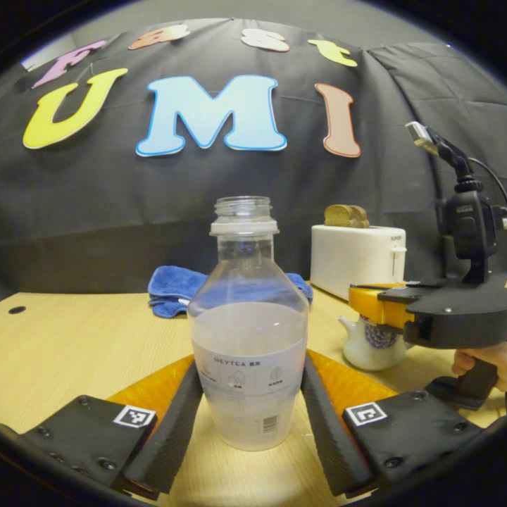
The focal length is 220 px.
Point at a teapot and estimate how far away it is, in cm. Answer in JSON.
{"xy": [373, 345], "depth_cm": 20.5}
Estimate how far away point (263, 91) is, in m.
0.445
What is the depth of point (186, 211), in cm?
49.3
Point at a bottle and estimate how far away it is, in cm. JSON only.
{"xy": [248, 338], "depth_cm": 9.2}
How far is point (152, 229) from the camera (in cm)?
49.0
